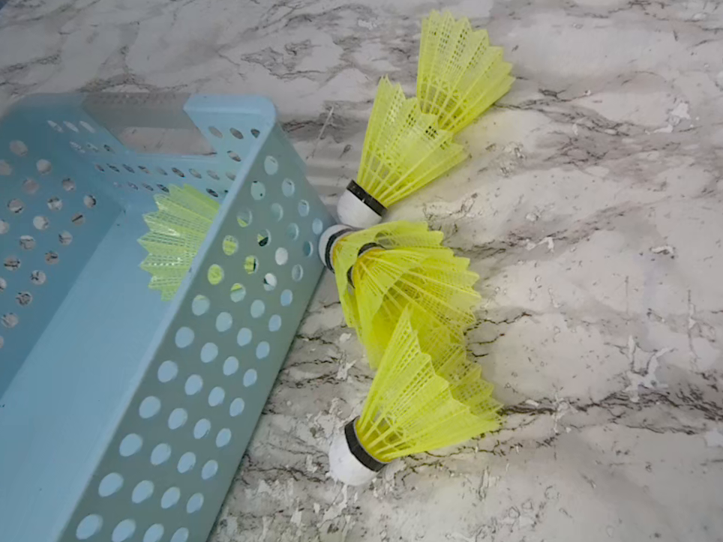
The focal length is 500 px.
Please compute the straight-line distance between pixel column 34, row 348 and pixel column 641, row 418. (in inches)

15

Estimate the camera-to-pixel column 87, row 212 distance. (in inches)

16

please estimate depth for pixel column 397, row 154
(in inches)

12

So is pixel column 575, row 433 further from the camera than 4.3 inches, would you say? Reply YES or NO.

YES

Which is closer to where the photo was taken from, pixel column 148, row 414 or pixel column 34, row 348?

pixel column 148, row 414

